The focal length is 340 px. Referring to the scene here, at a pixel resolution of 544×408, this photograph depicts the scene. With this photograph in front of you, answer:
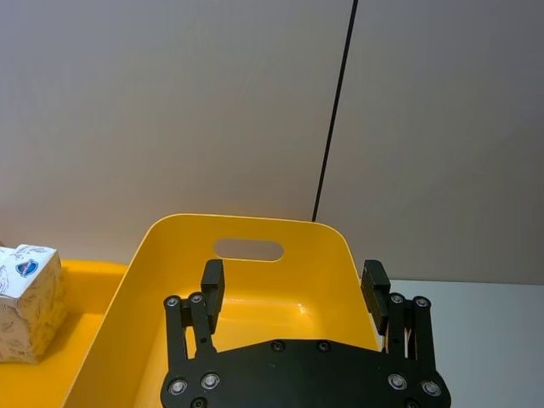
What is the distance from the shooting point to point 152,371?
327mm

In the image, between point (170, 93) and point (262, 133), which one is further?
point (262, 133)

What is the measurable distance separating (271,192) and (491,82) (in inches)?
9.59

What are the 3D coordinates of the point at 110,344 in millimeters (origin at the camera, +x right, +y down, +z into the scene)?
(-123, 106, 249)

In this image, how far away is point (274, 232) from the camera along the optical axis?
0.369 metres

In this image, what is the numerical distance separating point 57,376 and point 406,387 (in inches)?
13.55

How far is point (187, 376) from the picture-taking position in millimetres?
106

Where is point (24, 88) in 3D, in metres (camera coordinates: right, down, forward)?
(-0.234, -0.108, 0.310)

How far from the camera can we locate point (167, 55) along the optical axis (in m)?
0.298

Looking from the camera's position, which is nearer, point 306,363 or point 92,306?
point 306,363

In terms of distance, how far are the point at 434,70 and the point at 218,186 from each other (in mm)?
246

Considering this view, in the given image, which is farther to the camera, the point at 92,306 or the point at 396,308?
the point at 92,306

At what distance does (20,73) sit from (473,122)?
0.437 metres

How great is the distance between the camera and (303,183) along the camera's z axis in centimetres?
37.7

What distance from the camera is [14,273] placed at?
283 millimetres

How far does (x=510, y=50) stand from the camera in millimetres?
298

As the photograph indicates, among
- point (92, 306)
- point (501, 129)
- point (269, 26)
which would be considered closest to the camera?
point (269, 26)

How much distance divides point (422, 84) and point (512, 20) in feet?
0.272

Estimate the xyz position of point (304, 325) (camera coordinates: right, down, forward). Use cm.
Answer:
(3.7, 14.4, 39.3)

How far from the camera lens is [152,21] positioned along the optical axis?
28.3 cm

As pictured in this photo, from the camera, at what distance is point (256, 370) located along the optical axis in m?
0.107

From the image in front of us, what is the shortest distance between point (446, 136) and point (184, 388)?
13.56 inches

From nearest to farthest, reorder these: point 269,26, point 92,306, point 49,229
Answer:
point 269,26 < point 92,306 < point 49,229
